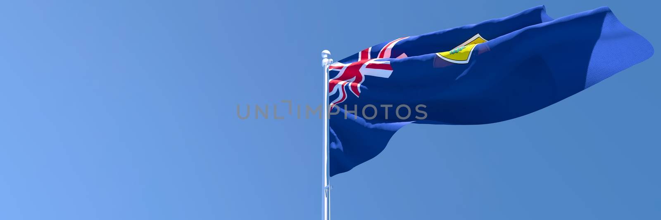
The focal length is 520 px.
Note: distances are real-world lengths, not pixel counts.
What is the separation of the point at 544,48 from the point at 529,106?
91cm

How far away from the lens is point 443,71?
27.3 ft

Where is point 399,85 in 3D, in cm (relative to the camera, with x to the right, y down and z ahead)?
(115, -42, 866)

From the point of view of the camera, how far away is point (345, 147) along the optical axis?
8812 mm

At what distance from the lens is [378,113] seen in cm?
873

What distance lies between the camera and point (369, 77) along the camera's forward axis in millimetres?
8797

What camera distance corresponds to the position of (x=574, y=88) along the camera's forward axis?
7.29 m

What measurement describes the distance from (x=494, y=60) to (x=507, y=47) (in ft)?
0.93

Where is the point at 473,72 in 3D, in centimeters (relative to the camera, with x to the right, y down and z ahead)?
(224, -60, 809)

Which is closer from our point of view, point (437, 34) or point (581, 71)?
point (581, 71)

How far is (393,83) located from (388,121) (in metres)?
0.65

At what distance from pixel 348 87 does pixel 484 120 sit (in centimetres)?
230

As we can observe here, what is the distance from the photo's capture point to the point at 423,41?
8.80 m

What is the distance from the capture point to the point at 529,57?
767 cm

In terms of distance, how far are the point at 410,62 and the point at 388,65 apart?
0.38m

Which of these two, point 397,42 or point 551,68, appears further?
point 397,42

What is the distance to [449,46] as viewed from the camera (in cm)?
862

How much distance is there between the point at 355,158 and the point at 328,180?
953 mm

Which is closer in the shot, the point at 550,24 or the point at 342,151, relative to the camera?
the point at 550,24

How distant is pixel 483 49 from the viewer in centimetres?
793

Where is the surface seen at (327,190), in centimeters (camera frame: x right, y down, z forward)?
(-4, 122, 780)
